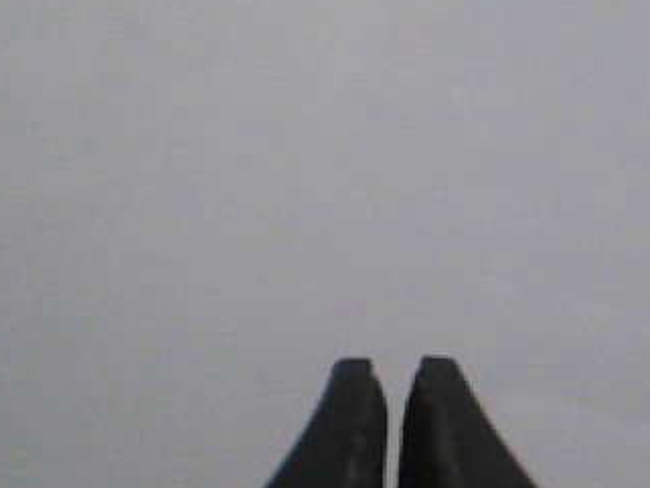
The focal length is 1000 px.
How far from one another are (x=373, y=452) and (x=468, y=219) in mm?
199

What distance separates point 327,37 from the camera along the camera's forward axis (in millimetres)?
285

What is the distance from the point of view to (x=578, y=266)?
287 mm

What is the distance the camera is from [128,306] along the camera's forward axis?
0.299 metres

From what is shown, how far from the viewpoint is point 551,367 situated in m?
0.291

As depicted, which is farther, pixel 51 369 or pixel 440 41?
pixel 51 369

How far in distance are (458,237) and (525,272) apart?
0.022 metres

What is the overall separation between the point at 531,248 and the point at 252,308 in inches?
3.28

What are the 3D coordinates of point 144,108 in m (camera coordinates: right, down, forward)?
(-0.052, -0.039, 0.292)

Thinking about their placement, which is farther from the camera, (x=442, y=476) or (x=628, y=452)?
(x=628, y=452)

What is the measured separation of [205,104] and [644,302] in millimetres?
140

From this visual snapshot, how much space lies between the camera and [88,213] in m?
0.297

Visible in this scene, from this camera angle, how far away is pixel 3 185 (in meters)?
0.298

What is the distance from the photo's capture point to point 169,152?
0.293m

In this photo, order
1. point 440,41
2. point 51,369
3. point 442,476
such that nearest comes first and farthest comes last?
point 442,476
point 440,41
point 51,369

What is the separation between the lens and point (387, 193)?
28.9 cm

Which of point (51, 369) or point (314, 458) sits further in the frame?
point (51, 369)

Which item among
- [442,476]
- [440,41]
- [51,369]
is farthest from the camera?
[51,369]

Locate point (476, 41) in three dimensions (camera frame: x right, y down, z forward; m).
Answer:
(0.044, -0.058, 0.281)

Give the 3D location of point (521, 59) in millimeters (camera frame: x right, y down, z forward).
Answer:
(56, -53, 281)

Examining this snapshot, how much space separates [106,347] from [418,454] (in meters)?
0.218

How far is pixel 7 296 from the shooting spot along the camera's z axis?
0.302 m
